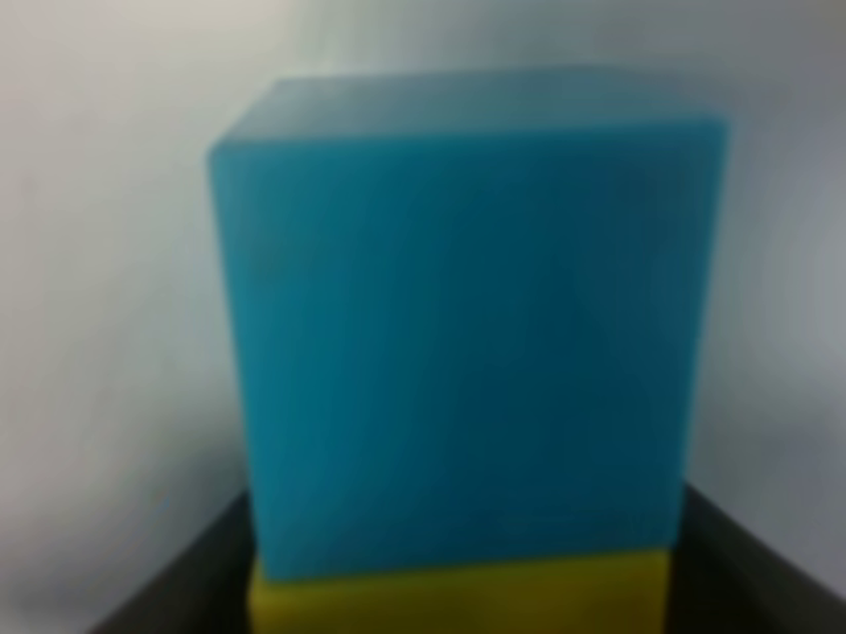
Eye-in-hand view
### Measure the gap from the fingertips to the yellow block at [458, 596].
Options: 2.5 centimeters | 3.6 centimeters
2.5 centimeters

